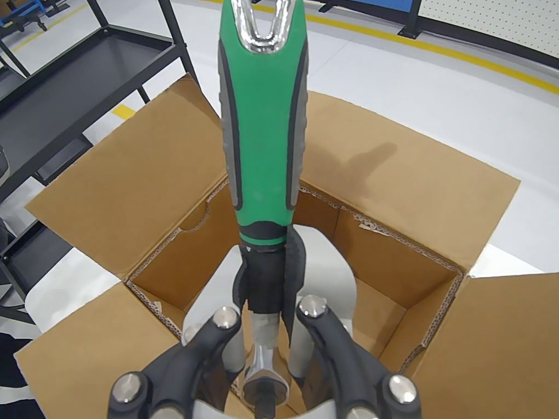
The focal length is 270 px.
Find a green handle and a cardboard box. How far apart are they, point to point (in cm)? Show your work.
Green handle: pixel (261, 71), depth ≈ 7.7 cm
Cardboard box: pixel (505, 367), depth ≈ 17.7 cm
Offset in the image plane ≈ 22.3 cm
Depth offset = 17.7 − 7.7 = 10.0 cm
Total distance = √(offset in the image plane² + depth offset²) = √(22.3² + 10.0²) = 24.4 cm
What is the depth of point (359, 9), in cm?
200.8
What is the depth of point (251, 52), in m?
0.075
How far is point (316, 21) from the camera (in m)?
2.107
